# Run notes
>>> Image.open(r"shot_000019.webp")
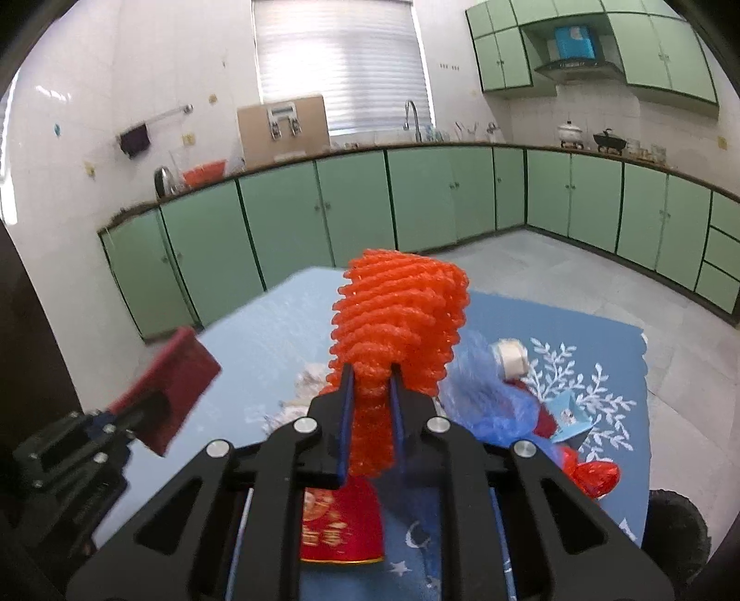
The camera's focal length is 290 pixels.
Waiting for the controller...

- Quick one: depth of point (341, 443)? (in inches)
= 2.8
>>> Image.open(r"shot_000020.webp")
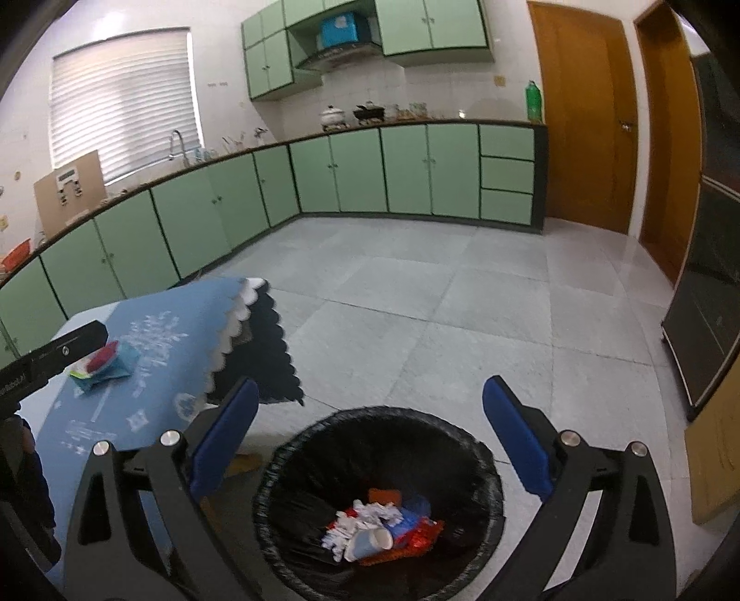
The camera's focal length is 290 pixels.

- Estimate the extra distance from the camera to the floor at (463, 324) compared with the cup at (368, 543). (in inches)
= 25.9
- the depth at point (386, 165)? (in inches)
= 74.9
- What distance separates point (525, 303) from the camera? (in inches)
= 42.2
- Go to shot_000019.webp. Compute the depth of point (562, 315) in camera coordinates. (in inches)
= 12.6
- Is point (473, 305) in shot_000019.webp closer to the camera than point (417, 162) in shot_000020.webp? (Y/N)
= Y.
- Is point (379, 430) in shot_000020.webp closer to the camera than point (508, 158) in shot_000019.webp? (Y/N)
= Y.
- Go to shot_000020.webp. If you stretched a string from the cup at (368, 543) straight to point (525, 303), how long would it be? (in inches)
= 41.4
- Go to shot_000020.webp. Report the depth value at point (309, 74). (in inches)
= 76.7
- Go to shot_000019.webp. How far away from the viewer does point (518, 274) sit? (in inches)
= 58.4
